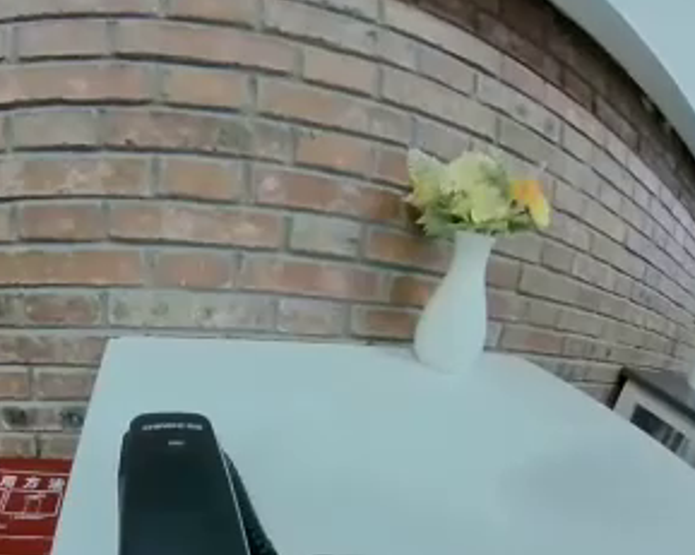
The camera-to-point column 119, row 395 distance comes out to 27.2 cm.
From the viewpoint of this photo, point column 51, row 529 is 26.1 cm away.
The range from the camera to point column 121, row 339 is 40.6 cm.
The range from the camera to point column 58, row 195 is 36.3 cm.
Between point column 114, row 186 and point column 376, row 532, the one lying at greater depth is point column 114, row 186.
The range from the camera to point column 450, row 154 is 63.7 cm.
